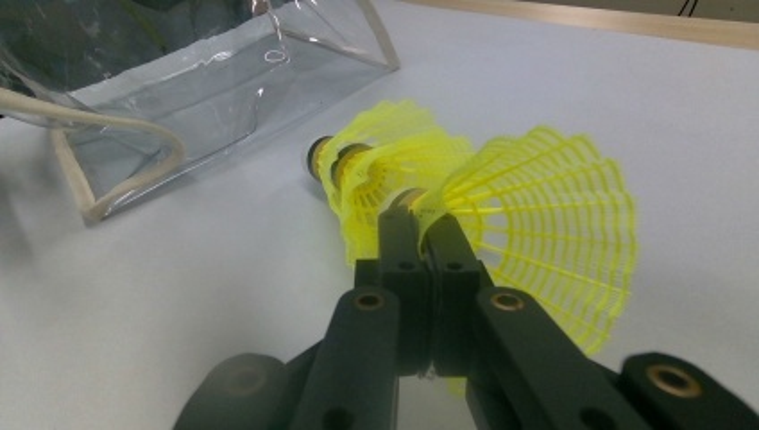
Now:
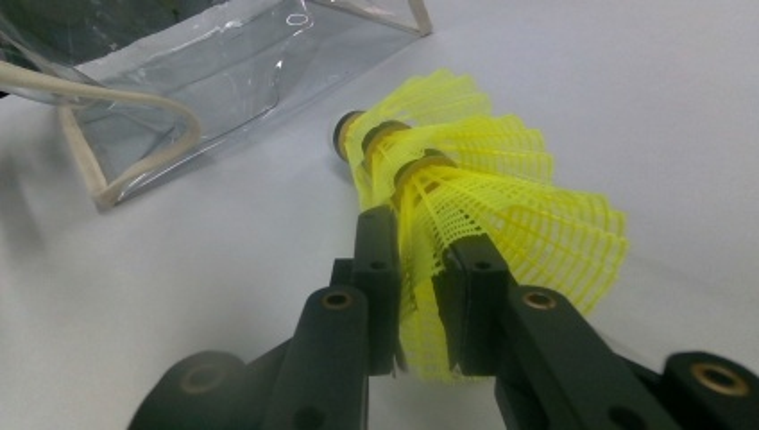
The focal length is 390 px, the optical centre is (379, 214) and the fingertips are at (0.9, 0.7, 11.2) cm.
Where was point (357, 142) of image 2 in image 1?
[327, 163]
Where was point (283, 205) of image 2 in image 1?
[259, 219]
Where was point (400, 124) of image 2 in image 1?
[363, 146]
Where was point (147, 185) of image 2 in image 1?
[133, 201]
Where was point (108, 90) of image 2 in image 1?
[100, 116]
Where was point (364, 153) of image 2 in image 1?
[333, 172]
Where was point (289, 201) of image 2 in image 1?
[264, 216]
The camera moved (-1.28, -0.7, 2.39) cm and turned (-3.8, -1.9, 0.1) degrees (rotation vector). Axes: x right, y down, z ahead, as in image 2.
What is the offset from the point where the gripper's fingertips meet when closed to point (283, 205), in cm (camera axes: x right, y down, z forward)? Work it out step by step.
Match in image 1: (259, 219)
Lens distortion: small
With the camera's turn undone = (259, 219) rotated by (3.8, 1.9, -0.1) degrees = (273, 193)
Parallax in y = 193 - 205 = -12 px
Pixels from centre = 193 - 214 = -21 px
Depth = (focal length · move down - pixels from centre · move ahead) / parallax = (390 · (-0.7) - (-21) · 2.39) / (-12) = (-273 - (-50.19)) / (-12) = -222.81 / (-12) = 18.6 cm
Right of the camera = (x - centre x) · depth / focal length = (283 - 379) · 18.6 / 390 = -4.6 cm
Down from the camera = (y - centre y) · depth / focal length = (205 - 214) · 18.6 / 390 = -0.4 cm
Offset = (right, down, depth) - fingertips = (-4.6, -0.4, 18.6) - (0.9, 0.7, 11.2) = (-5.5, -1.1, 7.4) cm
Between the fingers? no
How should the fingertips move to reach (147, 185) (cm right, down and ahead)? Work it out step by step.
Match in image 1: (133, 201)
Lens distortion: small
With the camera's turn undone = (133, 201) rotated by (3.8, 1.9, -0.1) degrees = (150, 176)
Parallax in y = 176 - 185 = -9 px, too small to triangulate
Estimated depth ≈ 22.4 cm
Right of the camera = (x - centre x) · depth / focal length = (147 - 379) · 22.4 / 390 = -13.3 cm
Down from the camera = (y - centre y) · depth / focal length = (185 - 214) · 22.4 / 390 = -1.7 cm
Offset = (right, down, depth) - fingertips = (-13.3, -1.7, 22.4) - (0.9, 0.7, 11.2) = (-14.2, -2.4, 11.2) cm
Between the fingers? no
